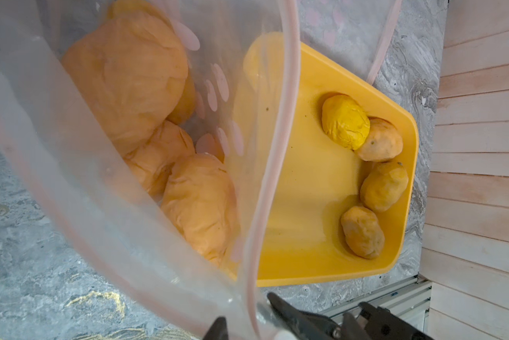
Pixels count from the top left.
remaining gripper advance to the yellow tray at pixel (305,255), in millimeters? Still 228 millimeters.
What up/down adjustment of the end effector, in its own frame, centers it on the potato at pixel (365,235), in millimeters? The TCP, moving up or down in the gripper's frame to center on the potato at pixel (365,235), needs to go 172 millimeters down.
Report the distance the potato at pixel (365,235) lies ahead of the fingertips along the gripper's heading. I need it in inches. 10.3 inches along the approach axis.
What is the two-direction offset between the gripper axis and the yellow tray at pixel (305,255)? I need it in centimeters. The sideways and vertical offset from the gripper's axis to the yellow tray at pixel (305,255) is 3.0 centimeters to the right and 17.8 centimeters down.
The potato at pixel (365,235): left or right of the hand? Right, no doubt.
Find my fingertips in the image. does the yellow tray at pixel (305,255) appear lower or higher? In the image, the yellow tray at pixel (305,255) appears higher than the fingertips.
